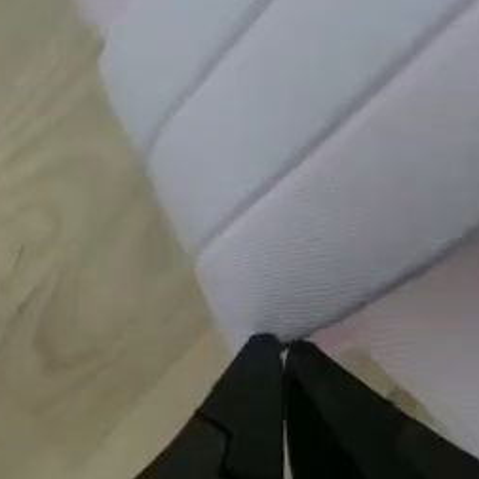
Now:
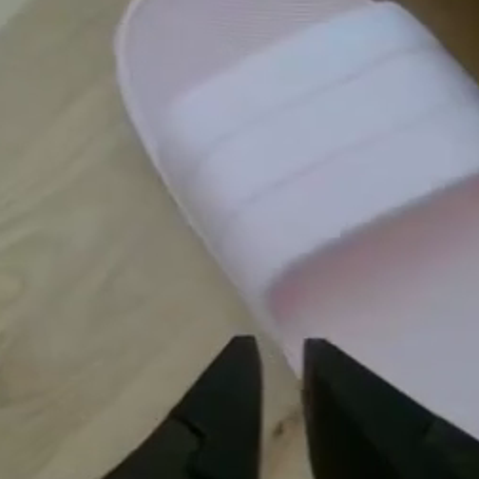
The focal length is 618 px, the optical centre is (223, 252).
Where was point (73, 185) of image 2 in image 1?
[101, 84]
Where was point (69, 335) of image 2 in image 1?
[117, 283]
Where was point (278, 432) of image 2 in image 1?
hidden
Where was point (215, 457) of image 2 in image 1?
on the gripper
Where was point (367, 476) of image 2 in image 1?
on the gripper
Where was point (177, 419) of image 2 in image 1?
on the gripper
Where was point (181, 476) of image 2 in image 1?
on the gripper
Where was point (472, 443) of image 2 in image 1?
on the gripper
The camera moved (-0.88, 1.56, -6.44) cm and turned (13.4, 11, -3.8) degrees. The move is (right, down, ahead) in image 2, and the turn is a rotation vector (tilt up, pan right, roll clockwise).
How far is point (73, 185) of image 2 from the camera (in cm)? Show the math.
Same point in image 1: (101, 84)
Lens distortion: small
Corrected for the turn = (101, 84) rotated by (-13.4, -11, 3.8) degrees = (-15, 216)
Disparity in x = -15 - 73 = -88 px
Pixels from centre = -15 - 223 = -238 px
Depth = (focal length * move right - pixels from centre * move ahead) / disparity = (618 * (-0.88) - (-238) * (-6.44)) / (-88) = (-543.84 - 1532.72) / (-88) = -2076.56 / (-88) = 23.6 cm
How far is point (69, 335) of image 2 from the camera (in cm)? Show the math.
Same point in image 1: (117, 283)
Lens distortion: small
Corrected for the turn = (117, 283) rotated by (-13.4, -11, 3.8) degrees = (-26, 427)
Disparity in x = -26 - 69 = -95 px
Pixels from centre = -26 - 223 = -249 px
Depth = (focal length * move right - pixels from centre * move ahead) / disparity = (618 * (-0.88) - (-249) * (-6.44)) / (-95) = (-543.84 - 1603.56) / (-95) = -2147.4 / (-95) = 22.6 cm
